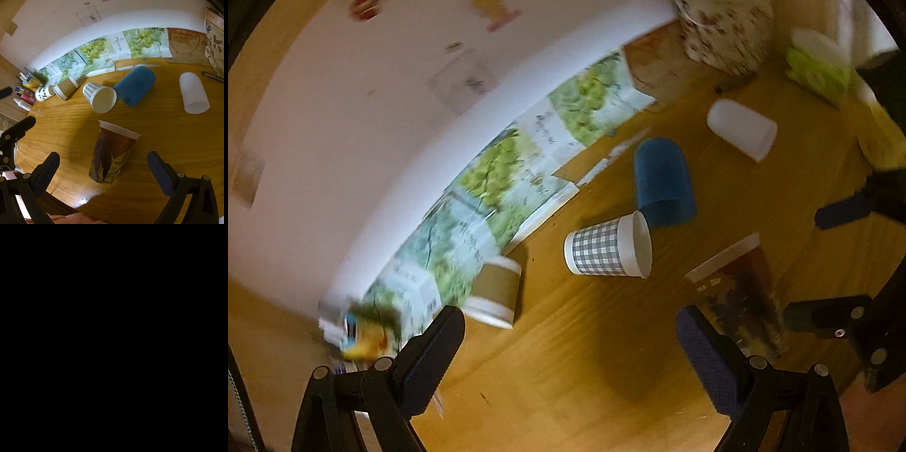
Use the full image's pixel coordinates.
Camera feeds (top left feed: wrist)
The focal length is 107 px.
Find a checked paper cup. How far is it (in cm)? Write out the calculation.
Pixel: (100, 96)
Edge pixels: (94, 111), (102, 85)
Span in pixels = √((102 − 94)² + (111 − 85)²) = 27 px
Actual span ≈ 6.6 cm
Distance from the camera = focal length × actual span ÷ span in pixels = 107 × 6.6 ÷ 27 = 26.2 cm
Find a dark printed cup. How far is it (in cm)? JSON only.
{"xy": [112, 153], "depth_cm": 17.1}
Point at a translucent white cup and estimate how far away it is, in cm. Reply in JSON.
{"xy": [192, 92], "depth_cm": 15.5}
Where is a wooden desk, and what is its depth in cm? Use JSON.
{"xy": [171, 138], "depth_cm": 19.4}
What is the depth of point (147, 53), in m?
0.304
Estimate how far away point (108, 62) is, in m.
0.368
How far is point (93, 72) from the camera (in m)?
0.376
